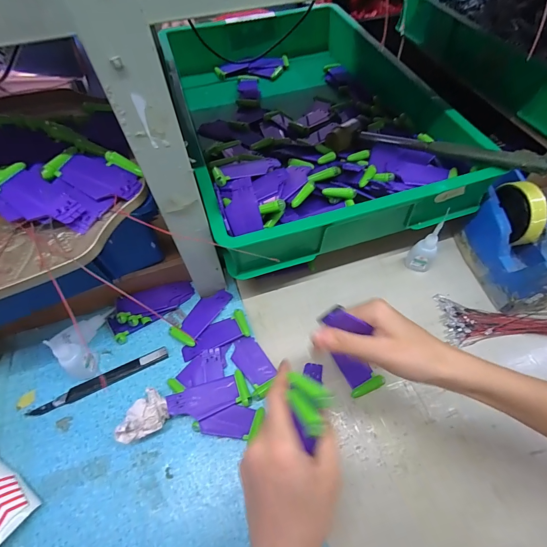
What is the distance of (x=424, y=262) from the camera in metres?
0.444

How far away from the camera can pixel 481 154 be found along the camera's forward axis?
0.373 meters

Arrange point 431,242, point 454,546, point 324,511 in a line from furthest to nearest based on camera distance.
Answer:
point 431,242, point 454,546, point 324,511

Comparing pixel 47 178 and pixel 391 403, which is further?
pixel 391 403

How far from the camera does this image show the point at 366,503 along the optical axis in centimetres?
32.4

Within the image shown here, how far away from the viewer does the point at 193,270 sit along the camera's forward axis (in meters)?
0.399

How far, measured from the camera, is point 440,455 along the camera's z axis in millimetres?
344

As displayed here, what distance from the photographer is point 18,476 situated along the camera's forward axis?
0.337 metres

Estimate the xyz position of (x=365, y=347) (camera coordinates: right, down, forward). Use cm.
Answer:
(7.6, 6.2, 26.2)

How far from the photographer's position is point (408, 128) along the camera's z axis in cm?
47.0

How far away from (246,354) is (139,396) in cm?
13.7

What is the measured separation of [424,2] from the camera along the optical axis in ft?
1.885

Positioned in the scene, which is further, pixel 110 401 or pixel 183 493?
pixel 110 401

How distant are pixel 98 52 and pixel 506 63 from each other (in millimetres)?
570

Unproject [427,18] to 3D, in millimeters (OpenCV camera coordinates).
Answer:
(282, -466, 580)

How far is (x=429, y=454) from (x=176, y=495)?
0.898ft

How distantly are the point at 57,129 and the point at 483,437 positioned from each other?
0.563 meters

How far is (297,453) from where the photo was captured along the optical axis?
0.239 meters

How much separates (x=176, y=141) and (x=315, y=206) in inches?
8.07

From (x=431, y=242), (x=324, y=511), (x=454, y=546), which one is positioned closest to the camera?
(x=324, y=511)

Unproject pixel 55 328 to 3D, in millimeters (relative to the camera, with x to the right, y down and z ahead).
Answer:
(-294, 74, 435)

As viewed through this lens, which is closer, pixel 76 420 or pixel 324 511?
pixel 324 511

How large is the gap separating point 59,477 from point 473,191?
60.4 cm
